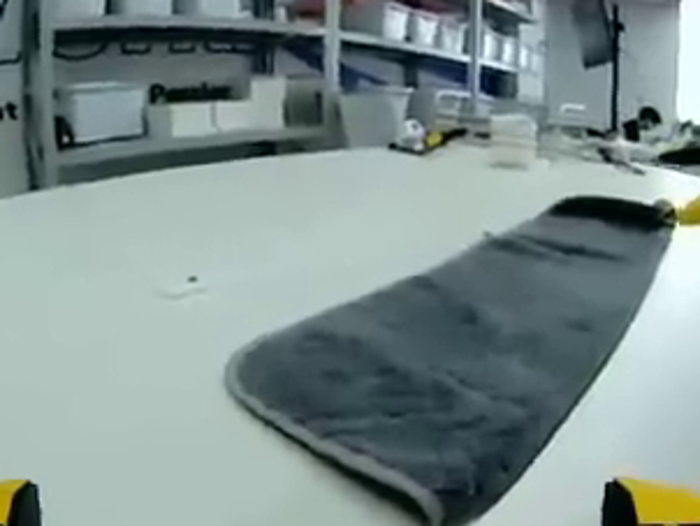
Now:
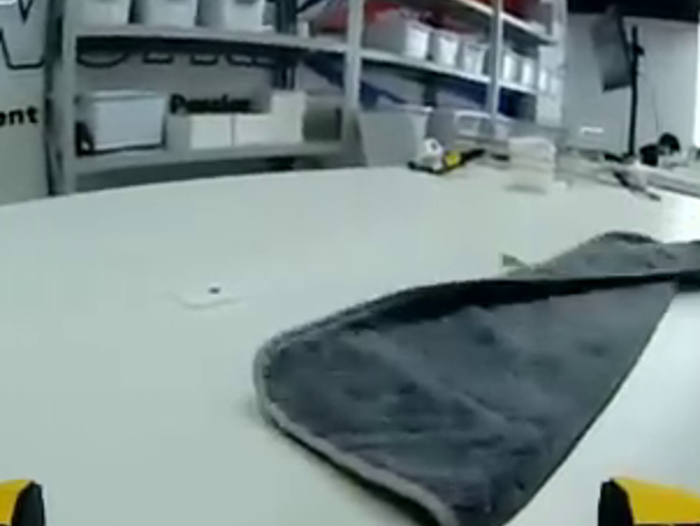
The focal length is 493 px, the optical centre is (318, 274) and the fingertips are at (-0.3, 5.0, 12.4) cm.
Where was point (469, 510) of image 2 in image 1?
[452, 494]
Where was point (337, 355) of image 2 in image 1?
[315, 339]
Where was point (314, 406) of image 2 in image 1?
[292, 392]
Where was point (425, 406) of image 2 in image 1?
[405, 388]
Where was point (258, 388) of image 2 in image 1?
[238, 377]
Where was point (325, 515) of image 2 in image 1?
[311, 506]
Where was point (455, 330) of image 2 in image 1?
[436, 309]
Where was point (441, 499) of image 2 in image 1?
[421, 484]
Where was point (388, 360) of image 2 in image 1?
[367, 342]
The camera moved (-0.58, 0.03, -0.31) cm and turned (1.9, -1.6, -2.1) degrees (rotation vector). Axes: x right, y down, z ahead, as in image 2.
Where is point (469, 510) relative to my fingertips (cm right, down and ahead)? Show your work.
Same point in image 1: (452, 494)
Lens distortion: too large to triangulate
Depth: about 17.5 cm
Right of the camera: about 6.1 cm
Down from the camera: about 9.5 cm
From the fingertips = (right, down, depth) - fingertips = (6.1, 9.5, 17.5) - (-0.3, 5.0, 12.4) = (6.4, 4.5, 5.1) cm
Between the fingers? no
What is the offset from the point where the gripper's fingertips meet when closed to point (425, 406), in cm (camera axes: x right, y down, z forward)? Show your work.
Same point in image 1: (405, 388)
Lens distortion: small
Without the rotation = (405, 388) rotated by (-1.9, 1.6, 2.1) degrees = (415, 409)
Shift in x = 415 - 425 = -10 px
Pixels from centre = 415 - 318 = 97 px
Depth = (focal length * move right - pixels from centre * move ahead) / shift = (493 * (-0.58) - 97 * (-0.31)) / (-10) = (-285.94 - (-30.07)) / (-10) = -255.87 / (-10) = 25.6 cm
Right of the camera: about 5.8 cm
Down from the camera: about 7.2 cm
From the fingertips = (right, down, depth) - fingertips = (5.8, 7.2, 25.6) - (-0.3, 5.0, 12.4) = (6.1, 2.2, 13.2) cm
Between the fingers? no
